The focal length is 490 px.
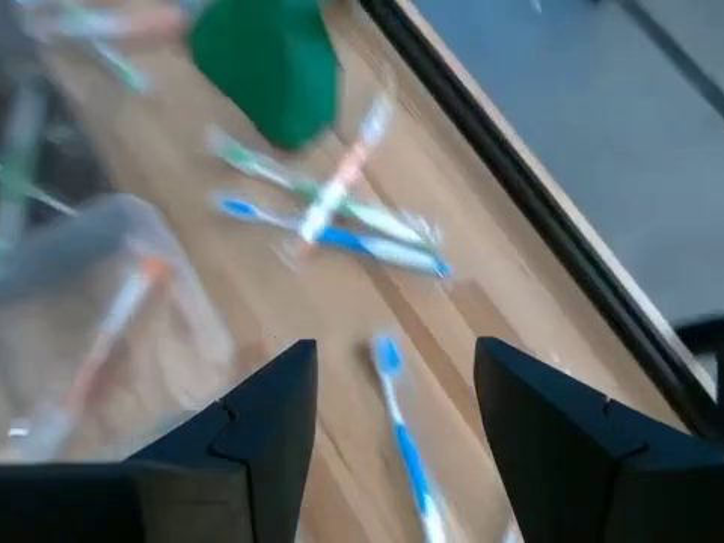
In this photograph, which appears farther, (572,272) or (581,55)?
(581,55)

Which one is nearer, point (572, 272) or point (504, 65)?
point (572, 272)

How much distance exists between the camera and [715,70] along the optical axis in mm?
1621

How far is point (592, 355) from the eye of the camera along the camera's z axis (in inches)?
14.87

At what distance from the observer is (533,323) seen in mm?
382

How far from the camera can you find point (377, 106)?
421 mm

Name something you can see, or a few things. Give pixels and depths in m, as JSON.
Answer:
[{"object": "blue toothbrush", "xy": [408, 450], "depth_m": 0.340}]

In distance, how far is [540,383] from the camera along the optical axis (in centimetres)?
7.9

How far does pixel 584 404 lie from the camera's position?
7.1 cm

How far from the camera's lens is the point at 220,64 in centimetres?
41.4

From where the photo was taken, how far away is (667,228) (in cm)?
142.1

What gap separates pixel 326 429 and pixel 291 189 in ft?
0.615

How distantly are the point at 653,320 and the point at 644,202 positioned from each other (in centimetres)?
125.0

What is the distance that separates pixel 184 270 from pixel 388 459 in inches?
8.08

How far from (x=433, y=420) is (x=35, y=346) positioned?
11.43 inches

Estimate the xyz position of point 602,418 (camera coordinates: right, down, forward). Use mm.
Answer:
(33, 20, 67)

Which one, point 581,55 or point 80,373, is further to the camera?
point 581,55

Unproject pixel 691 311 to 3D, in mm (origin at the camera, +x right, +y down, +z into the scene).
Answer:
(917, 111, 1351)
